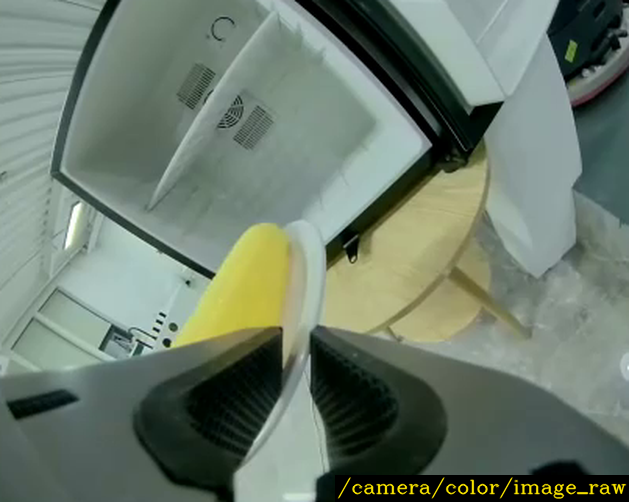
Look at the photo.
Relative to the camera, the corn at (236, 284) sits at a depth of 12.9 cm.
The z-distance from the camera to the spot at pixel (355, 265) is 36.2 cm.
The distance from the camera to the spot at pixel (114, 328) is 376.7 cm.
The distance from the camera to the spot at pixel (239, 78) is 29.0 cm.
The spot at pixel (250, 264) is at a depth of 13.5 cm.
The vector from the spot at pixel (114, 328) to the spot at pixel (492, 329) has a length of 563.5 cm.
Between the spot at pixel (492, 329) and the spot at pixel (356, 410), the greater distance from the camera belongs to the spot at pixel (492, 329).
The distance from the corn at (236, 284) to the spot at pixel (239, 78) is 33.1 cm.
